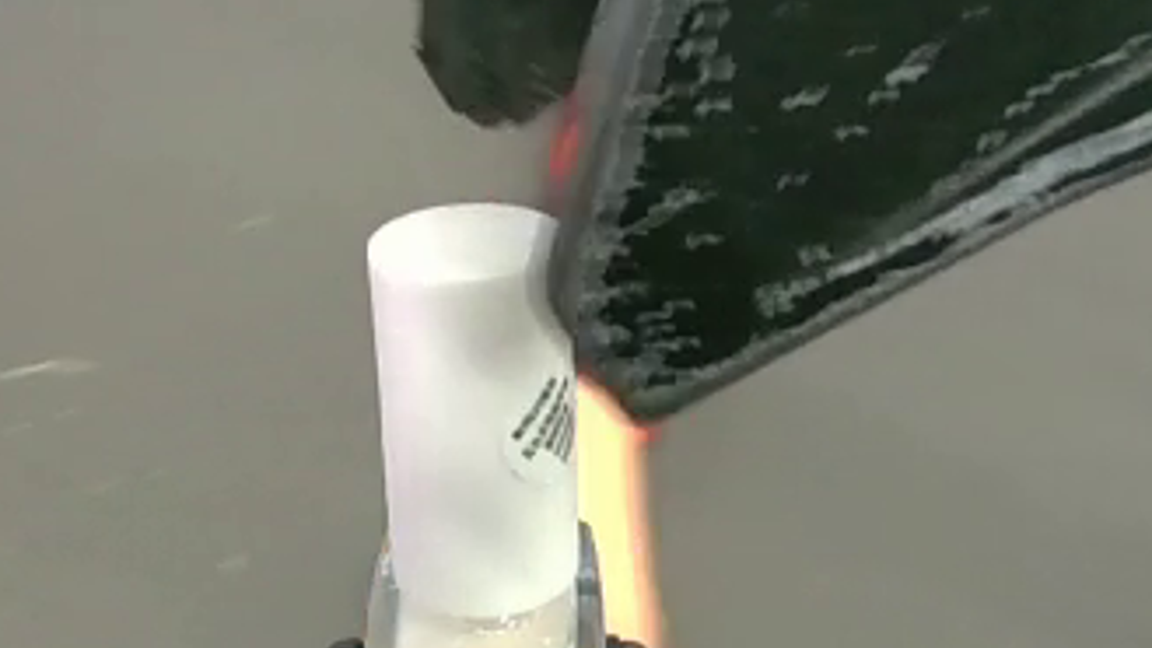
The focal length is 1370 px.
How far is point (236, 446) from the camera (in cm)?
55.7
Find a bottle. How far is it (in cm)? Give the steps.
Position in the image: (484, 628)
Endpoints: (372, 590), (597, 590)
Size in the image = 597 − 372 = 225 px
True size ≈ 1.9 cm
Depth = focal length × true size / size in the image = 1370 × 1.9 / 225 = 11.6 cm
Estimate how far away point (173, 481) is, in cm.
54.7
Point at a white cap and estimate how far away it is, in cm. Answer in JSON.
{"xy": [477, 366], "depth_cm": 9.9}
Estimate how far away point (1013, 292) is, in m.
0.604
